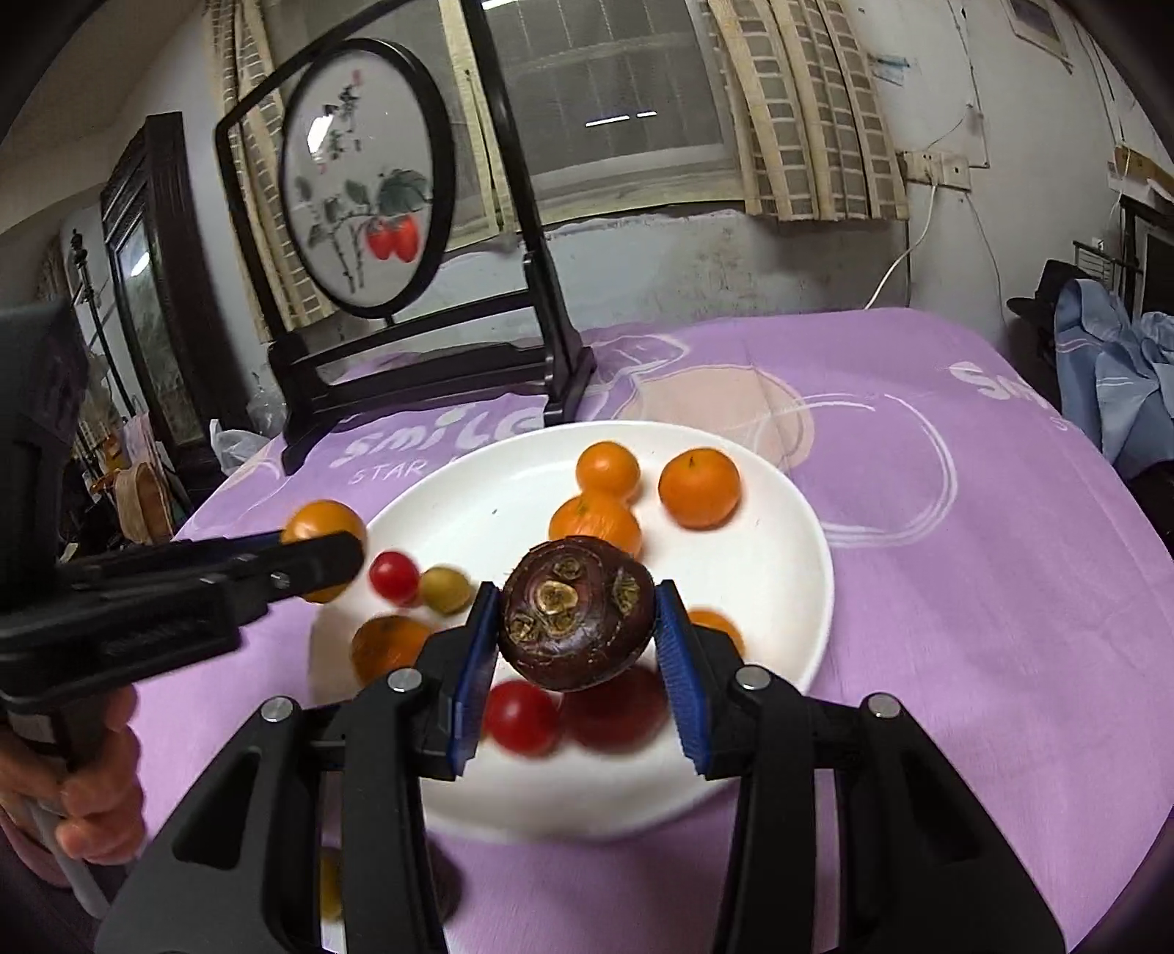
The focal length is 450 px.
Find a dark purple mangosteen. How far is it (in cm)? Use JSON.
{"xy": [577, 613], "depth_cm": 10.0}
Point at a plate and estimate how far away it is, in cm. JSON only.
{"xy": [793, 557], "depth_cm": 18.1}
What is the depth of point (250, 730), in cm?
5.4
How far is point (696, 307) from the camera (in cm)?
91.2
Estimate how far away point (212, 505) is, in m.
0.395
